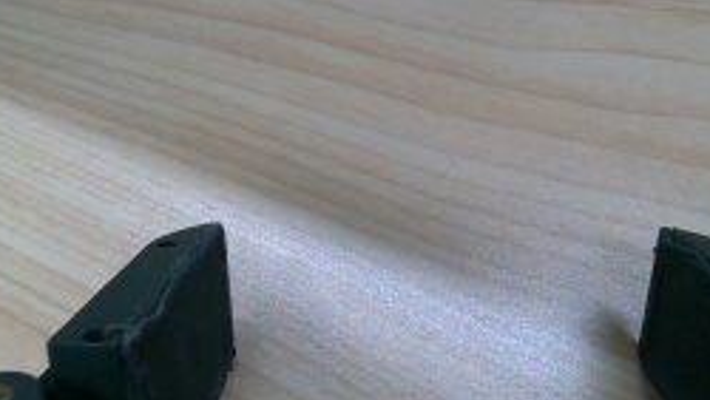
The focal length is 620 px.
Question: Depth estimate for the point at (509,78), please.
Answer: 13.5 cm from the camera.

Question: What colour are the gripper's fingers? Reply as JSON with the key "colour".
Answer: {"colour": "black"}

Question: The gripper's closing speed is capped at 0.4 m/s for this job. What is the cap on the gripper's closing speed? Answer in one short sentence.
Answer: The closing speed is capped at 0.4 m/s.

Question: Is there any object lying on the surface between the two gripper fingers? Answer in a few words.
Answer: No, nothing between them.

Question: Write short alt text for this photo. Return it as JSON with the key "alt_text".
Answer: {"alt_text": "Two dark gripper fingers over an empty, light wood-grain surface with a band of brighter light across it."}

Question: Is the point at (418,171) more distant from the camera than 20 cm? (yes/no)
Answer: No

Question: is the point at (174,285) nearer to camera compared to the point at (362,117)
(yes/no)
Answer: Yes

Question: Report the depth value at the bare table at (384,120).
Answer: 13.0 cm or so.

